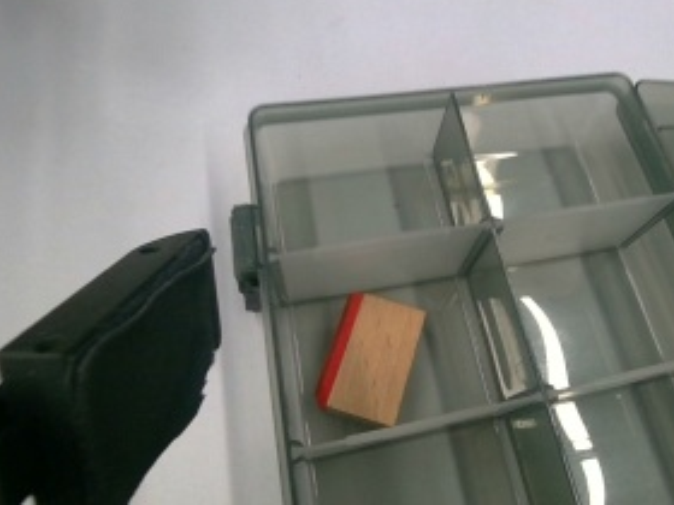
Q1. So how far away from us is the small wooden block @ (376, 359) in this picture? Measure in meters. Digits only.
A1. 0.154

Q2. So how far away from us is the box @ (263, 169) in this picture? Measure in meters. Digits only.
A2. 0.151

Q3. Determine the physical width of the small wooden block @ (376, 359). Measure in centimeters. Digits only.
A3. 2.4

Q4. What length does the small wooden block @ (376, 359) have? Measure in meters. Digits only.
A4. 0.035

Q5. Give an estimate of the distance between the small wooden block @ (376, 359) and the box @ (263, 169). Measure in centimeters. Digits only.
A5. 6.4

